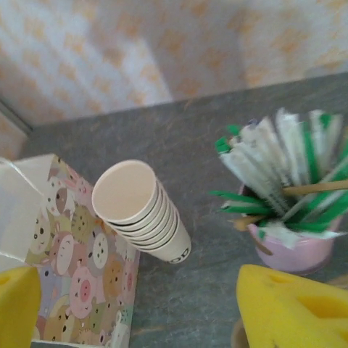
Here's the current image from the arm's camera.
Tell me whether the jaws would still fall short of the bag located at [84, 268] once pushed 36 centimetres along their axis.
no

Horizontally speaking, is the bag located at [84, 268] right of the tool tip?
no

